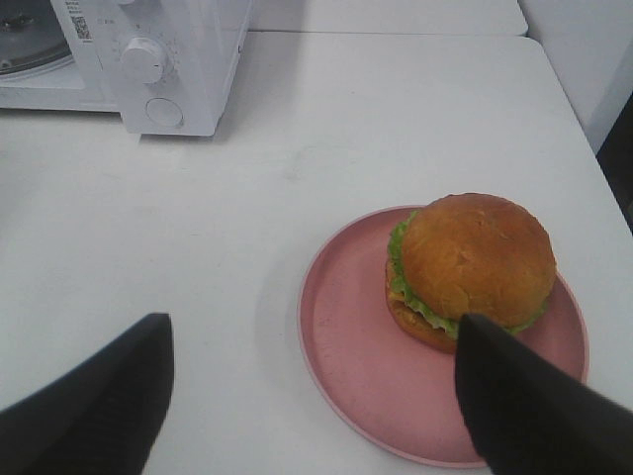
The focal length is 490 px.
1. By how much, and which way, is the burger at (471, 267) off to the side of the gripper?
right: 10.4 cm
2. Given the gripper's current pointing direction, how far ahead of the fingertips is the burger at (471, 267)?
18.4 cm
